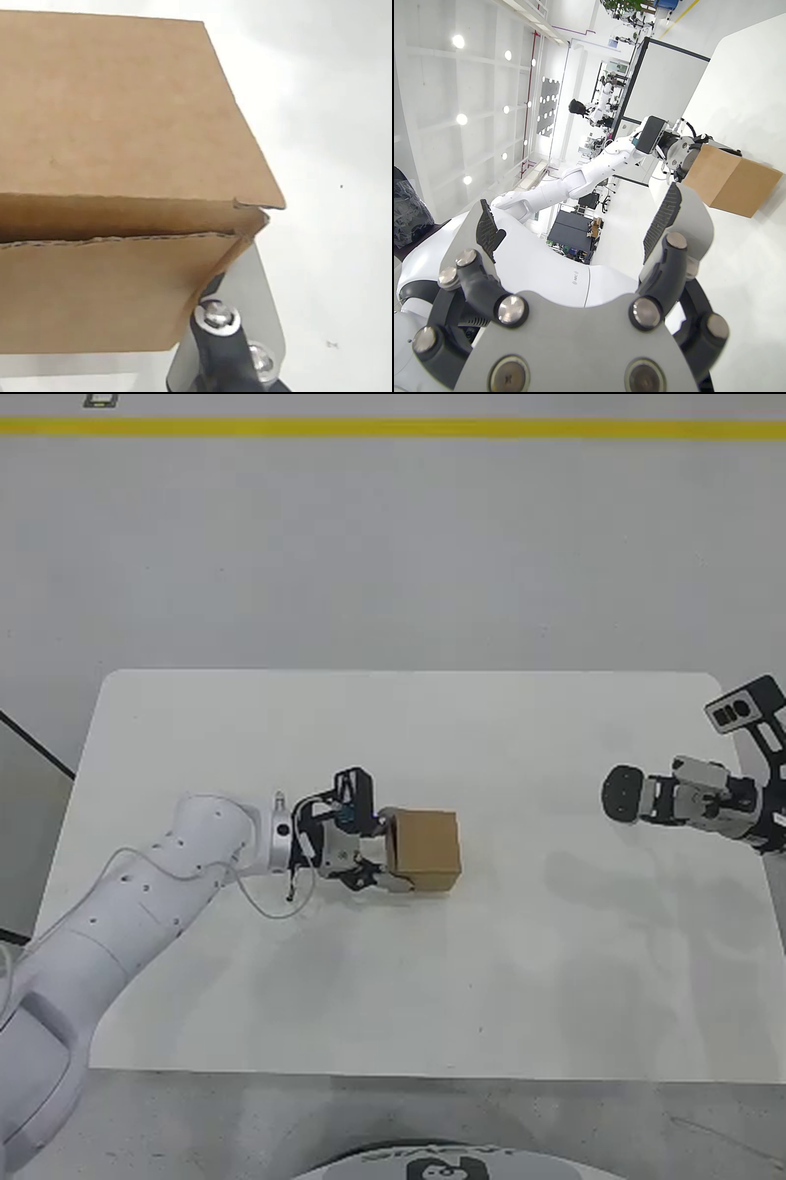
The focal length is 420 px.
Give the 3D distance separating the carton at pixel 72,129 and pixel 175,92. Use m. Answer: Between the carton at pixel 72,129 and pixel 175,92, the distance is 0.029 m.
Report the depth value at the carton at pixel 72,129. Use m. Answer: The camera sees the carton at pixel 72,129 at a depth of 0.087 m.
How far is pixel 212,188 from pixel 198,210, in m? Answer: Measured point to point, pixel 212,188 and pixel 198,210 are 0.005 m apart.
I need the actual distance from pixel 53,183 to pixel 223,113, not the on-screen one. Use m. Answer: Between pixel 53,183 and pixel 223,113, the distance is 0.046 m.
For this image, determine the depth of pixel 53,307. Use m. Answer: Seen from the camera, pixel 53,307 lies at a depth of 0.102 m.
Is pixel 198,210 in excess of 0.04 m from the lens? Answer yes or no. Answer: yes
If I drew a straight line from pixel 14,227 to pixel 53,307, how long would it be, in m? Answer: The distance from pixel 14,227 to pixel 53,307 is 0.032 m.
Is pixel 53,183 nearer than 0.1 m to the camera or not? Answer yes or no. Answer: yes
